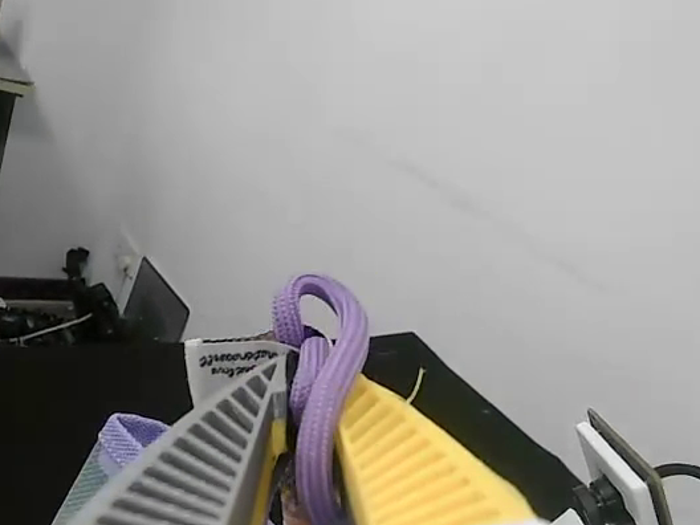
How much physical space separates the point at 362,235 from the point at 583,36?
1.432 ft

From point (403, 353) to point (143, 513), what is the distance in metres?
0.790

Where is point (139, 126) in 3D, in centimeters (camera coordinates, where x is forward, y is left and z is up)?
(151.5, 52.6, 34.0)

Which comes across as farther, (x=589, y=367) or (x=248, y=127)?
(x=248, y=127)

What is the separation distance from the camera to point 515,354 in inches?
31.47

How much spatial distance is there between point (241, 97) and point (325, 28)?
257mm

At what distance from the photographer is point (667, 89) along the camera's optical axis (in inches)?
26.83

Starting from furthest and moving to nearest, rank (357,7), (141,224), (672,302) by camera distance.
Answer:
(141,224) > (357,7) > (672,302)

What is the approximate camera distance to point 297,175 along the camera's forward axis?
1.112 m

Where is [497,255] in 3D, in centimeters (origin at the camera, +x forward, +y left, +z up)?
(82.0, -20.3, 1.0)

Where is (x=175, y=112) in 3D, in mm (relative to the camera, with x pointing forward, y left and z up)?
(1402, 404, 349)

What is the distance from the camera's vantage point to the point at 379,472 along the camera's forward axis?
97 millimetres

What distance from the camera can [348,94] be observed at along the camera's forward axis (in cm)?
102.4

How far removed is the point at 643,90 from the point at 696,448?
40.6 centimetres

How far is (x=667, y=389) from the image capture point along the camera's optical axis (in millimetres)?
665

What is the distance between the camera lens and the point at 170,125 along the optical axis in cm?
142.1

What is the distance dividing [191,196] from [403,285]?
2.097 ft

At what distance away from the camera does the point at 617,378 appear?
70.4cm

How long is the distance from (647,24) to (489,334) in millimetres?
426

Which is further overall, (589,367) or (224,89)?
(224,89)

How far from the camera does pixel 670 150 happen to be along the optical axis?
0.676 m

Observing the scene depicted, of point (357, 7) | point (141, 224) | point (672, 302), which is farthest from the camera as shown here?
point (141, 224)

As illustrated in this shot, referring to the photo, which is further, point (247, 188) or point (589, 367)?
point (247, 188)
